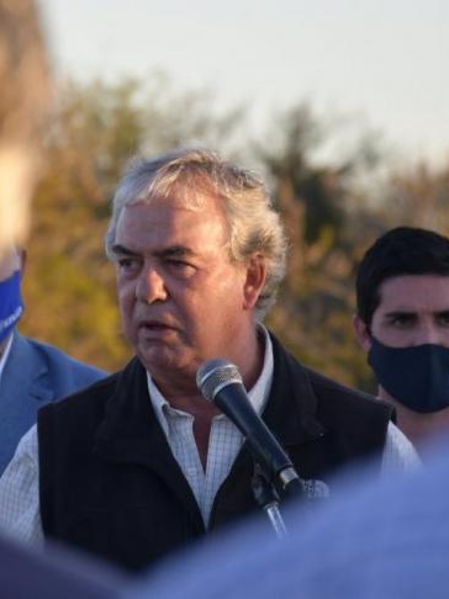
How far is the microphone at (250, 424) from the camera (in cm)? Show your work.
Opposite edges: (207, 361), (287, 499)
Actual span across the line of sight ≈ 45.1 cm
Span in the image = √((287 - 207)² + (499 - 361)²) = 160 px
Focal length ≈ 1700 px
Depth = focal length × actual span / span in the image = 1700 × 45.1 / 160 = 479.2 cm
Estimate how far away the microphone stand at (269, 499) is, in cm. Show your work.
Opposite edges: (253, 466), (286, 531)
Actual span across the line of sight ≈ 19.6 cm
Span in the image = √((286 - 253)² + (531 - 466)²) = 73 px
Depth = focal length × actual span / span in the image = 1700 × 19.6 / 73 = 456.4 cm
